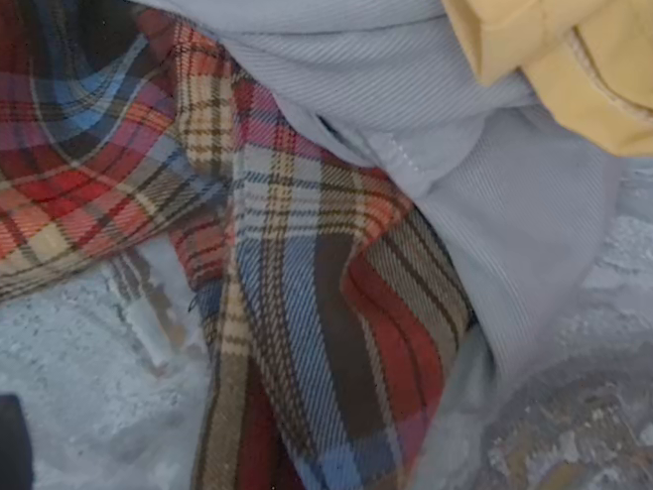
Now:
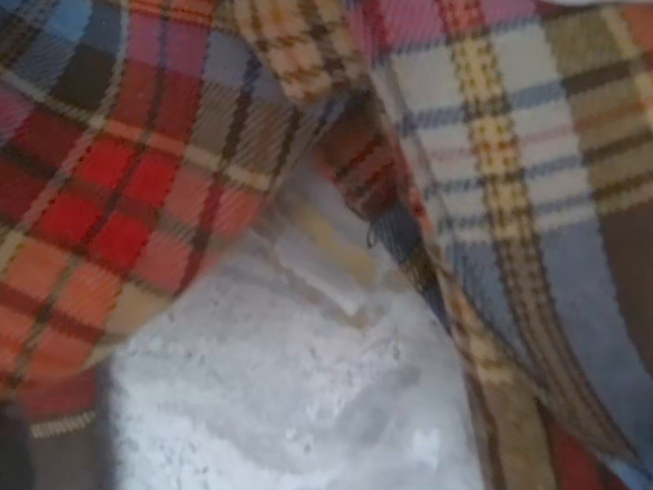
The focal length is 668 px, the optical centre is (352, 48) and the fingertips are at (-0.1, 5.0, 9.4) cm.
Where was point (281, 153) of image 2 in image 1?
[169, 198]
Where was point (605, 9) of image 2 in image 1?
[351, 163]
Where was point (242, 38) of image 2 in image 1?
[177, 132]
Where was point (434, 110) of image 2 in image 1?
[256, 173]
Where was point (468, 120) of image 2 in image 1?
[270, 183]
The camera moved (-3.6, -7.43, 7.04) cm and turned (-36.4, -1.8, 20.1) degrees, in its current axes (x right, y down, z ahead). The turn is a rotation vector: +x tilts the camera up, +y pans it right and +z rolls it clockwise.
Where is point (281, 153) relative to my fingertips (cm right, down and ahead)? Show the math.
Same point in image 1: (169, 198)
Lens distortion: small
Without the rotation = (169, 198) rotated by (36.4, 1.8, -20.1) degrees = (172, -181)
Disparity in y = -181 - 153 = -334 px
Pixels from centre = -181 - 48 = -229 px
Depth = (focal length · move down - pixels from centre · move ahead) / disparity = (668 · (-7.43) - (-229) · 7.04) / (-334) = (-4963.24 - (-1612.16)) / (-334) = -3351.08 / (-334) = 10.0 cm
Right of the camera = (x - centre x) · depth / focal length = (281 - 352) · 10.0 / 668 = -1.1 cm
Down from the camera = (y - centre y) · depth / focal length = (153 - 48) · 10.0 / 668 = 1.6 cm
Offset = (right, down, depth) - fingertips = (-1.1, 1.6, 10.0) - (-0.1, 5.0, 9.4) = (-1.0, -3.4, 0.6) cm
Between the fingers? no
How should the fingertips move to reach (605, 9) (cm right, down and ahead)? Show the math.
Same point in image 1: (351, 163)
Lens distortion: small
Without the rotation = (351, 163) rotated by (36.4, 1.8, -20.1) degrees = (335, -289)
Disparity in y = -289 - 9 = -298 px
Pixels from centre = -289 - 48 = -337 px
Depth = (focal length · move down - pixels from centre · move ahead) / disparity = (668 · (-7.43) - (-337) · 7.04) / (-298) = (-4963.24 - (-2372.48)) / (-298) = -2590.76 / (-298) = 8.7 cm
Right of the camera = (x - centre x) · depth / focal length = (605 - 352) · 8.7 / 668 = 3.3 cm
Down from the camera = (y - centre y) · depth / focal length = (9 - 48) · 8.7 / 668 = -0.5 cm
Offset = (right, down, depth) - fingertips = (3.3, -0.5, 8.7) - (-0.1, 5.0, 9.4) = (3.4, -5.5, -0.7) cm
Between the fingers? no
